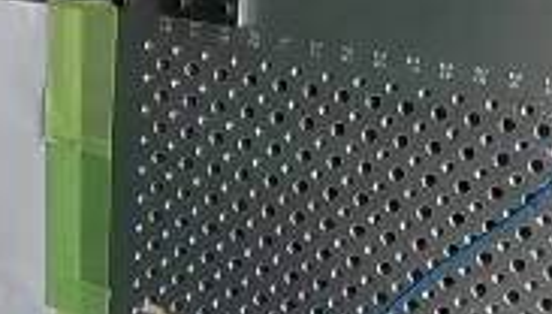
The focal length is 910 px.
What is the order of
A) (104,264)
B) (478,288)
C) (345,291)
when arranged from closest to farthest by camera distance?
(478,288) → (345,291) → (104,264)

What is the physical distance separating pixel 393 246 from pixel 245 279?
0.105 m

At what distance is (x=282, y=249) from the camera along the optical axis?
575 millimetres

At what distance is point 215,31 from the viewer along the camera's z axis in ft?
1.861

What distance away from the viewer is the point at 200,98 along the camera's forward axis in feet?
1.901

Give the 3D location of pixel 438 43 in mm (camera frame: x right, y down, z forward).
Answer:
(92, -64, 512)

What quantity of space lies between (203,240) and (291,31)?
14.9 cm

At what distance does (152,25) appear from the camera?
0.583 meters

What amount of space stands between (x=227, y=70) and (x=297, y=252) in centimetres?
12.0

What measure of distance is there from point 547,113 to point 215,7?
8.12 inches

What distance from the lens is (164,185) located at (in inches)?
23.68

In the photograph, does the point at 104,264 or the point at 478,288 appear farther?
the point at 104,264

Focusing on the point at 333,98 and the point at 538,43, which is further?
the point at 333,98

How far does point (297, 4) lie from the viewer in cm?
54.3

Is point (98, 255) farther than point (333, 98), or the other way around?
point (98, 255)

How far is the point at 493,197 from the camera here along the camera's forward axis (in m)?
0.516

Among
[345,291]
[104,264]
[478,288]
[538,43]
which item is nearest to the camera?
[538,43]

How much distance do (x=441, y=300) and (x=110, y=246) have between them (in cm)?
23.2

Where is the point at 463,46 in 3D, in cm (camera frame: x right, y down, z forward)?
(10.5, -6.2, 50.8)

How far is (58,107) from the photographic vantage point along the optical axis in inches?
24.55

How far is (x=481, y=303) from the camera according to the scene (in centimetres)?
52.8

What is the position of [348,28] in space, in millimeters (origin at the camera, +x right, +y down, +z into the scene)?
(42, -74, 533)

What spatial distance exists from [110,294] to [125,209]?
2.51 inches
